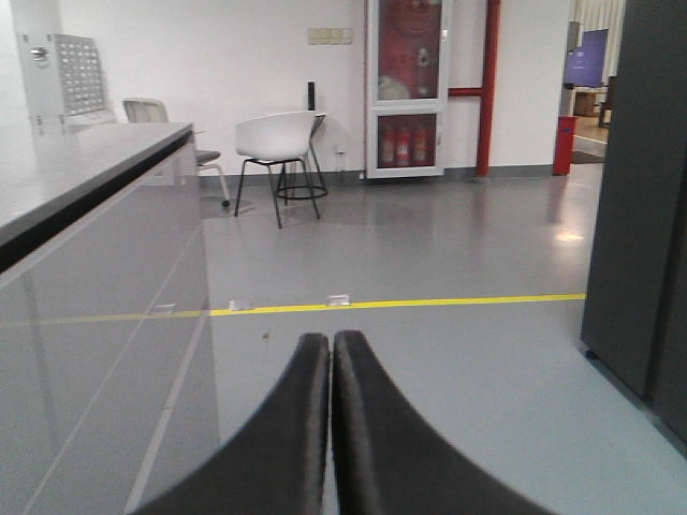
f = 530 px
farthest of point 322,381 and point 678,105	point 678,105
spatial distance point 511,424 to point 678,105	0.99 meters
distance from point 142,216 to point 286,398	0.79 meters
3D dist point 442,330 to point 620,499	0.91 meters
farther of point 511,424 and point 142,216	point 511,424
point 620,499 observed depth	1.29 meters
